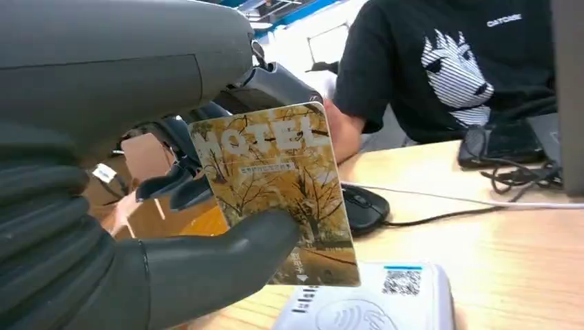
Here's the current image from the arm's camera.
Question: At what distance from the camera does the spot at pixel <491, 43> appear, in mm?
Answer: 563

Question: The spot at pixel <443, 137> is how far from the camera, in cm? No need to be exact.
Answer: 61

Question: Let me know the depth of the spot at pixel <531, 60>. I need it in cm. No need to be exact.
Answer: 56

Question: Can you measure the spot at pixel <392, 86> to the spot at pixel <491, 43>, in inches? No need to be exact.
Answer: 8

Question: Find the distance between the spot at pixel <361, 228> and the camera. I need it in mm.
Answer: 237

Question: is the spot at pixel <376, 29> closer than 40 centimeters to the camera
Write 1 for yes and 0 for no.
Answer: 0

